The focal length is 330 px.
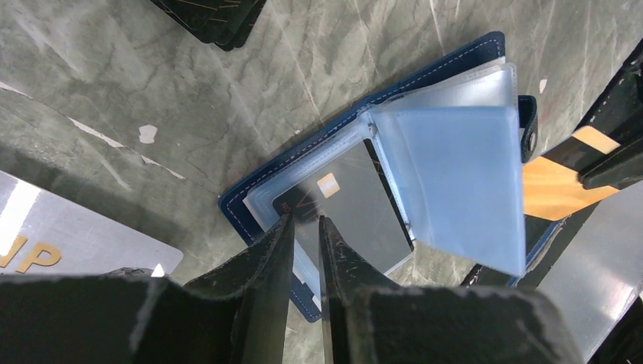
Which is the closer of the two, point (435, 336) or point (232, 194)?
point (435, 336)

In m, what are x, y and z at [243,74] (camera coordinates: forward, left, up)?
(0.129, 0.031, 0.042)

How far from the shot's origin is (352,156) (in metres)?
0.155

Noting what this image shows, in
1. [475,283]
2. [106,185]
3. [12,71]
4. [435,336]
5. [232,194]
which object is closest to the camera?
[435,336]

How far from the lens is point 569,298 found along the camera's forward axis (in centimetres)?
41.3

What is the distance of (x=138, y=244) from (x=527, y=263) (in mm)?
326

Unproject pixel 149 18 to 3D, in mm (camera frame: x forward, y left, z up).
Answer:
(108, 57, 54)

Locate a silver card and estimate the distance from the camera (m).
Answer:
(64, 241), 0.111 m

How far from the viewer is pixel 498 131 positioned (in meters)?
0.120

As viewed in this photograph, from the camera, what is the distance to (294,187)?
148 mm

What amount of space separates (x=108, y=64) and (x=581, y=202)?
0.213 metres

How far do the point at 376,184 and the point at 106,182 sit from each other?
0.381ft

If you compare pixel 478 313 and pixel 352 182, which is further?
pixel 352 182

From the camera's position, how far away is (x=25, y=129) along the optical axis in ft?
0.337

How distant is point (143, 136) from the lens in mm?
120

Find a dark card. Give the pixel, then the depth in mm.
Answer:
(357, 209), 167 mm

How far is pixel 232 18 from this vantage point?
0.117 meters

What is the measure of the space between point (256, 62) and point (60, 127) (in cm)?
7.1

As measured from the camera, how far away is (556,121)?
252mm
